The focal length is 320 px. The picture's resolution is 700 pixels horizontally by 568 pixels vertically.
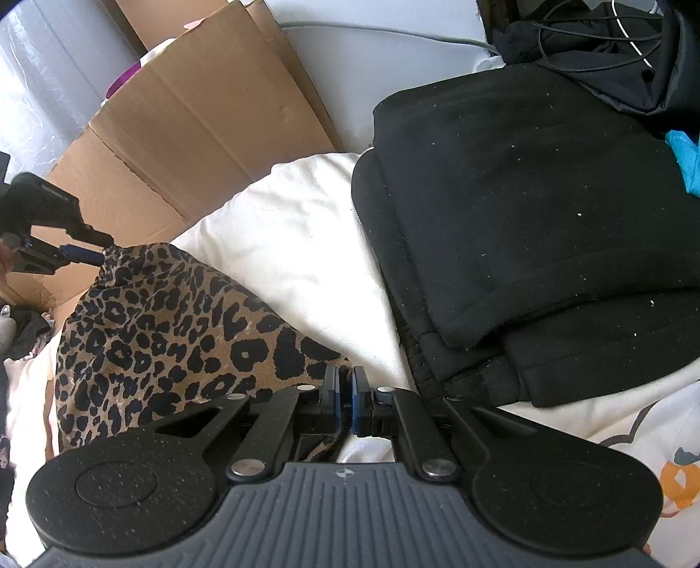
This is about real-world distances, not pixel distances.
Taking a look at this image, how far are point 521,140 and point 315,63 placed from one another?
20.7 centimetres

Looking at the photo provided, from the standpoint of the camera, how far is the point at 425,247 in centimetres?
17.6

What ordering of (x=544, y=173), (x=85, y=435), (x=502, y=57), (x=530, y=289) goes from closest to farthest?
(x=530, y=289)
(x=544, y=173)
(x=85, y=435)
(x=502, y=57)

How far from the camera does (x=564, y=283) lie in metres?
0.121

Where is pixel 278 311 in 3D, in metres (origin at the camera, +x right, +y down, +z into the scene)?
(-0.049, 0.010, 0.225)

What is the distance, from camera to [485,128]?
19.3 centimetres

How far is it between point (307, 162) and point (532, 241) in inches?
9.03

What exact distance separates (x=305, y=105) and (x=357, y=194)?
12.7cm

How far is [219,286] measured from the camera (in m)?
0.237

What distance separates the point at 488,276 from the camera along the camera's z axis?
14.6cm

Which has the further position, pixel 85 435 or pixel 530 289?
pixel 85 435

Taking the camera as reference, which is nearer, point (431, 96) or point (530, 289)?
point (530, 289)

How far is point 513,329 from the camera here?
0.438ft

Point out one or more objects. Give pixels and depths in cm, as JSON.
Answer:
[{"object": "white bedding", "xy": [306, 244], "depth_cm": 24.3}, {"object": "folded black clothes", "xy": [547, 218], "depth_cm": 14.2}, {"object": "leopard-print shorts", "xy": [166, 331], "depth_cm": 25.0}, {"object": "cardboard box", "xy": [197, 130], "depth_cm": 28.4}]

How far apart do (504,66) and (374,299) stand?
0.898ft

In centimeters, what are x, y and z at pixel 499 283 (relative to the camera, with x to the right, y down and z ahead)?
(7.2, -0.6, 14.0)

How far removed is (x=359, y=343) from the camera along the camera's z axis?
17.9cm

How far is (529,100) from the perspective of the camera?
0.186 m
